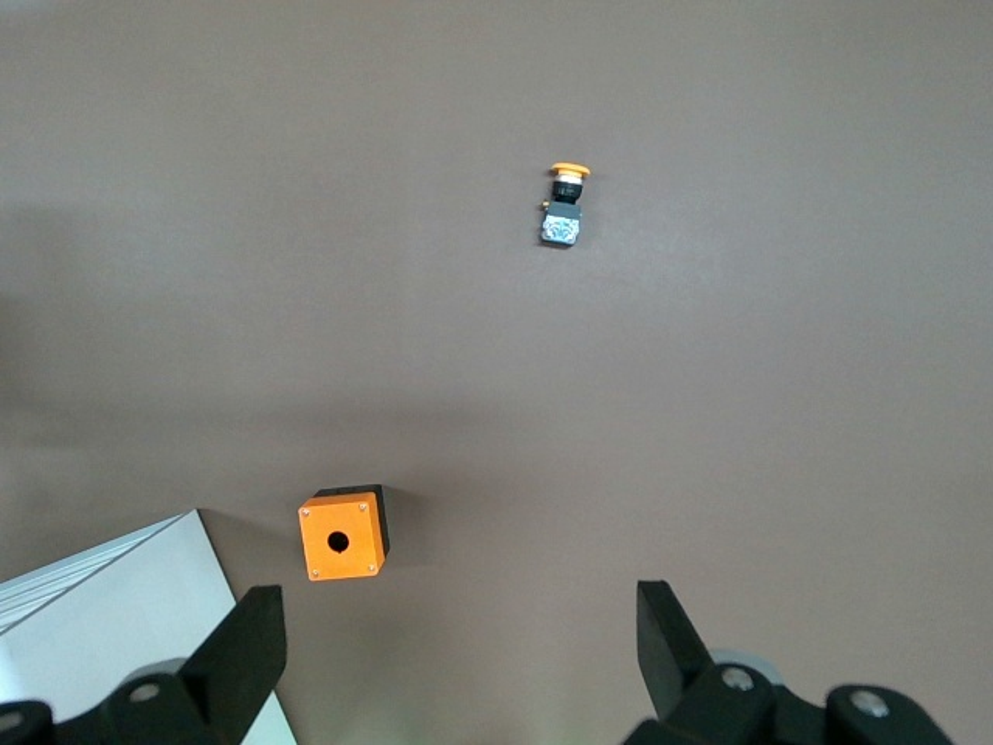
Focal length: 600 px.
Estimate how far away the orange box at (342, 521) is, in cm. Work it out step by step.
Actual size ~ 8.8 cm
Opposite edges: (339, 489), (348, 576)
Size in the image = sqrt((348 - 339)**2 + (576 - 489)**2) = 87 px
Depth = focal length * actual size / size in the image = 600 * 8.8 / 87 = 60.7 cm
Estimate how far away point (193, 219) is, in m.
0.633
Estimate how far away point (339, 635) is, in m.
0.680
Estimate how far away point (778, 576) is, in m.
0.656
